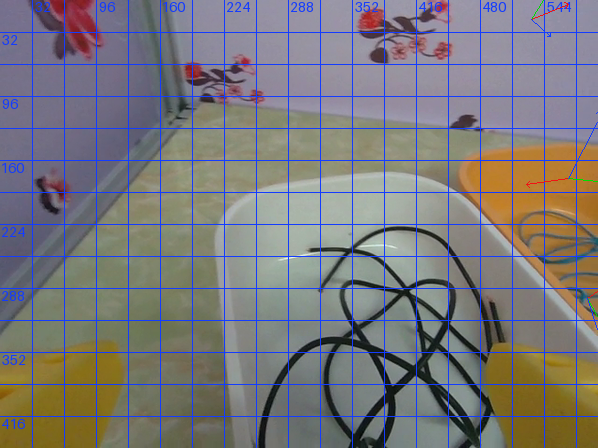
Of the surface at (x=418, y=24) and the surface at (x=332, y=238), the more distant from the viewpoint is the surface at (x=418, y=24).
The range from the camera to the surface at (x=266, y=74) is 489 millimetres.
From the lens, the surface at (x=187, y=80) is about 512 millimetres away.
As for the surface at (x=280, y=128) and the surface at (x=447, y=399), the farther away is the surface at (x=280, y=128).
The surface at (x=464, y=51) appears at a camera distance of 432 millimetres.
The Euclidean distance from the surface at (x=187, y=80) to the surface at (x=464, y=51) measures 361 millimetres.
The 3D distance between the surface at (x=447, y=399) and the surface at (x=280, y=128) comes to 339 millimetres.
